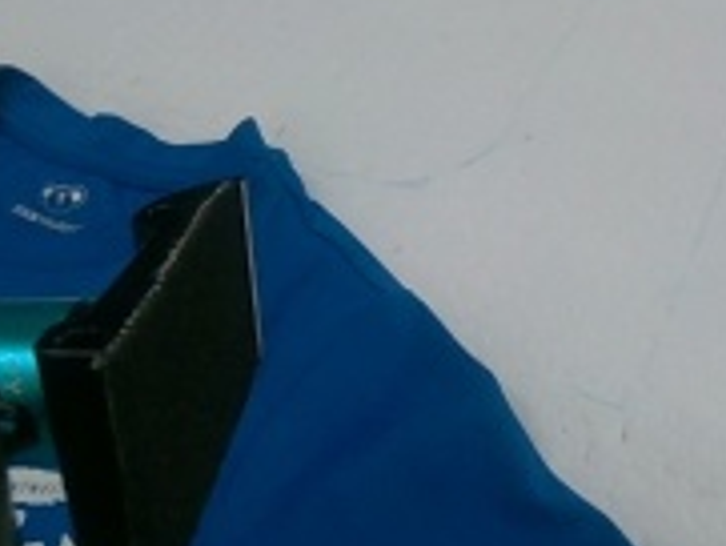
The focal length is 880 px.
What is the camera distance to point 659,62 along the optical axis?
0.296 meters

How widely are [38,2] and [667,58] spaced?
287mm

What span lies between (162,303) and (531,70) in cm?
25.0

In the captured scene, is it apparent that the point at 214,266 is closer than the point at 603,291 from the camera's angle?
Yes

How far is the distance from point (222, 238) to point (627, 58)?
0.794 ft

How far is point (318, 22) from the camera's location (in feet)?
1.164

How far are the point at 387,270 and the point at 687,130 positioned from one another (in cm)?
10.8

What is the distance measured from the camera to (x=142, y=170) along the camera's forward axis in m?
0.301

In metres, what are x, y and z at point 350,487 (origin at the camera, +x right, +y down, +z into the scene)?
(-0.002, 0.049, 0.201)

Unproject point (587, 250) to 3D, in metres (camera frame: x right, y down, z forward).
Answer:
(0.064, -0.006, 0.243)

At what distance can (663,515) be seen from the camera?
0.615 ft

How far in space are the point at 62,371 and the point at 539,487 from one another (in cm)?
14.2

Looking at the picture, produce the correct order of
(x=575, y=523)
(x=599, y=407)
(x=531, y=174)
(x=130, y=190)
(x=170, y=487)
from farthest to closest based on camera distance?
1. (x=130, y=190)
2. (x=531, y=174)
3. (x=599, y=407)
4. (x=575, y=523)
5. (x=170, y=487)

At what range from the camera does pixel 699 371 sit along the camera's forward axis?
0.209 m

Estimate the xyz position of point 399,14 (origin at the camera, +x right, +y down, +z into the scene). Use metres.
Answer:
(0.015, -0.104, 0.347)

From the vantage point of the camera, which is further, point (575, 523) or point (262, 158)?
point (262, 158)

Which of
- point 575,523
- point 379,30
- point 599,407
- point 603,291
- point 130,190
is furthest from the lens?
point 379,30

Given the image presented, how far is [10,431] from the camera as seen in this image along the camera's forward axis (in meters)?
0.075

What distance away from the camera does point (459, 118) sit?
294 millimetres

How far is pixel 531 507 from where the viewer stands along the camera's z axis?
18.9 cm

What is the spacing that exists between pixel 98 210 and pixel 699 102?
200 mm

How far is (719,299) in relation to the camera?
8.77 inches

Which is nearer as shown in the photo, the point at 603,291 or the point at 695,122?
the point at 603,291
